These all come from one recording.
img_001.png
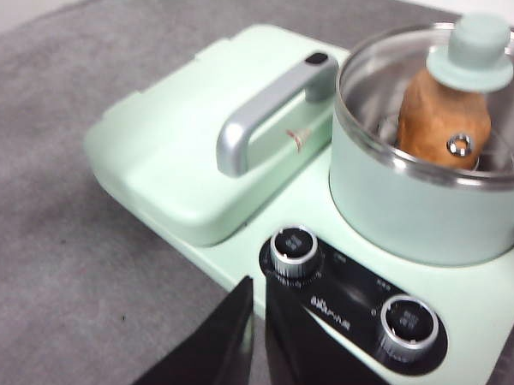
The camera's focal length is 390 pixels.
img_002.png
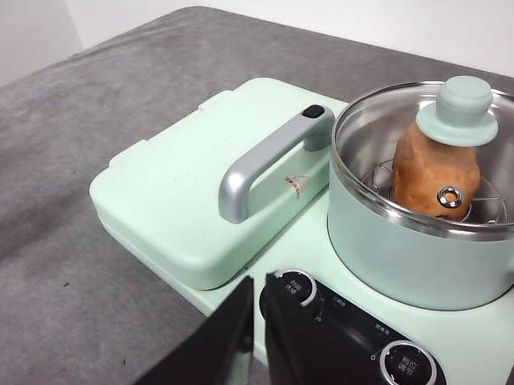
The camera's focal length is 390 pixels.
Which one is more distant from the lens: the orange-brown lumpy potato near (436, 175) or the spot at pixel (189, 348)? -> the orange-brown lumpy potato near (436, 175)
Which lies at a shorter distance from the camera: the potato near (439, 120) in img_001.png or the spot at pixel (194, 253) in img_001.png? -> the potato near (439, 120) in img_001.png
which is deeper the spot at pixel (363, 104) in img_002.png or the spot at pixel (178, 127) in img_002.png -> the spot at pixel (178, 127) in img_002.png
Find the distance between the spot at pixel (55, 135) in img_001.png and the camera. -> 0.490 metres
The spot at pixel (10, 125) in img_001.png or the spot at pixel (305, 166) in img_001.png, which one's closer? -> the spot at pixel (305, 166) in img_001.png
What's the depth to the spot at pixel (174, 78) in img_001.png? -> 0.399 metres
